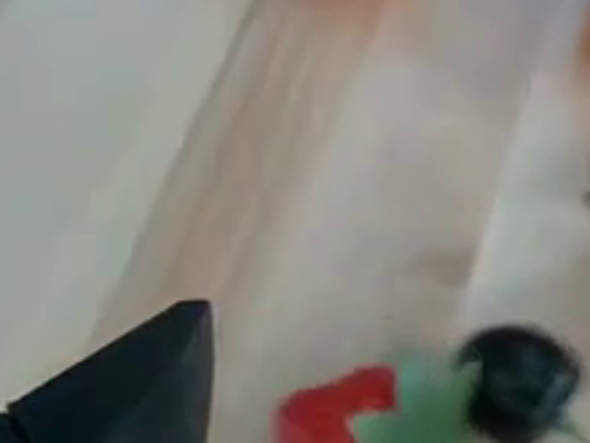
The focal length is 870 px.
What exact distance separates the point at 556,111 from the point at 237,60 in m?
0.083

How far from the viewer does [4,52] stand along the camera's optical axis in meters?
0.221

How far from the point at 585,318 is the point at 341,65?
0.286ft

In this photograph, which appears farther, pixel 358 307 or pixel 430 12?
pixel 430 12

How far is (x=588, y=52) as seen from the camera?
0.230m

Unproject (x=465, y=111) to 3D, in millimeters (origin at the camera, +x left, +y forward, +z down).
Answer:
(-44, 221, -28)

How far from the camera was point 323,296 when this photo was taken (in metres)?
0.197

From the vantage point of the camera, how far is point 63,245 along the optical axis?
0.200 meters

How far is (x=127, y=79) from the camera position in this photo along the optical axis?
0.220 meters

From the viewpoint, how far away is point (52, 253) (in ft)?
0.653

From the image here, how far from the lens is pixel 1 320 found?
0.192 metres

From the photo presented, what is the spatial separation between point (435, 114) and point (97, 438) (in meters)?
0.163

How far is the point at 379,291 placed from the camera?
0.652 feet

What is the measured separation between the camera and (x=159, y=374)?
8.5 cm

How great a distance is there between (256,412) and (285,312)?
0.075 feet

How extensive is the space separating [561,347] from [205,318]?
100mm

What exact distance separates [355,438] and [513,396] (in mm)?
37

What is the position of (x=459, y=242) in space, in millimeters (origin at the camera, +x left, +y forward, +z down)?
(-39, 205, 5)

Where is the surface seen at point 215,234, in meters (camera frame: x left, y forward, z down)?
(0.018, 0.203, 0.003)

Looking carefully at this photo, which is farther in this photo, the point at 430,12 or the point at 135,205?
the point at 430,12
